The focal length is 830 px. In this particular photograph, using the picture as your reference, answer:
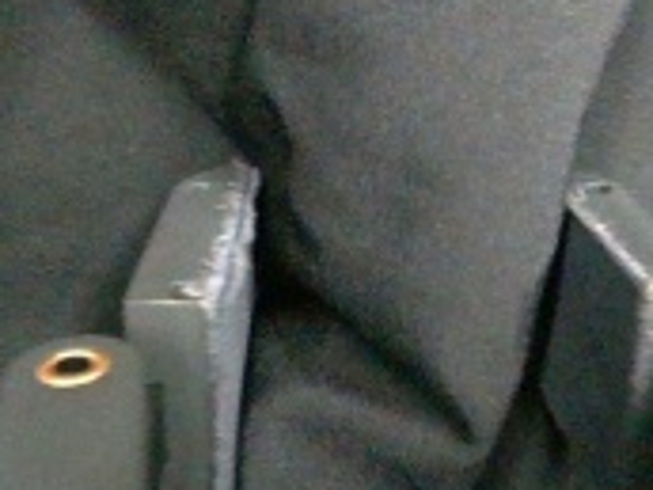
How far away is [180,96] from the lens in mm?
95

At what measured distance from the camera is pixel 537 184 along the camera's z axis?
0.084 meters

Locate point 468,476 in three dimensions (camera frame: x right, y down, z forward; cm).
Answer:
(1.5, 2.4, 9.0)

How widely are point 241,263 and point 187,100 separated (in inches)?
0.89

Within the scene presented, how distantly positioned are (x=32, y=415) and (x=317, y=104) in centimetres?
4.1

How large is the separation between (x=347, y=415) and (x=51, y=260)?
0.037m

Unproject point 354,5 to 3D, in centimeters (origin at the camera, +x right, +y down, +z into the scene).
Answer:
(0.3, -2.5, 8.4)

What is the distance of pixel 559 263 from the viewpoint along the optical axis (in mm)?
90

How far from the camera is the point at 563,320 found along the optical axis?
89 mm

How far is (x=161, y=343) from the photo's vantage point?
73 millimetres

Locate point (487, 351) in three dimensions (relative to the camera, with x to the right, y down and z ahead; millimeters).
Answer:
(17, 11, 87)

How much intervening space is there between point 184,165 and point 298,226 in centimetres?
1.6

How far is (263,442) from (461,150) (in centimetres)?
3.7

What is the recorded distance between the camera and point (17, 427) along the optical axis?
0.066 metres

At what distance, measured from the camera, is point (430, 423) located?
8.9 cm

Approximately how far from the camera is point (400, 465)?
0.089m

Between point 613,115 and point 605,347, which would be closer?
point 605,347

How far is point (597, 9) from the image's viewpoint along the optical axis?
0.273 ft
